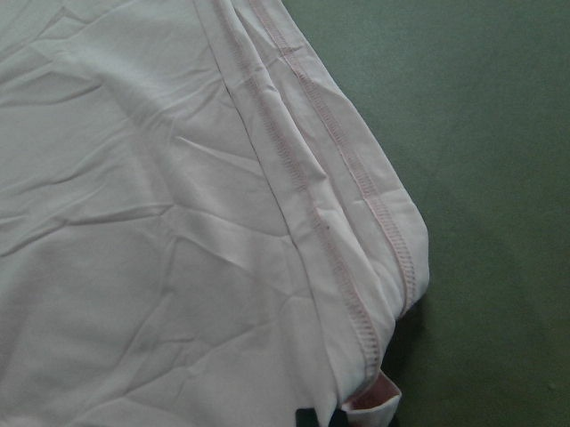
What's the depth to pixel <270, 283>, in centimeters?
about 21.0 cm
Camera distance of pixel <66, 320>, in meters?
about 0.241 m
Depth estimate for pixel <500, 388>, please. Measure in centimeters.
about 18.4 cm
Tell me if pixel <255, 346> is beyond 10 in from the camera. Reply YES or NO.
NO
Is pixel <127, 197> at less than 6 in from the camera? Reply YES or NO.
NO
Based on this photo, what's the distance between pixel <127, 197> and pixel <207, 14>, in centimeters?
about 14.5 cm
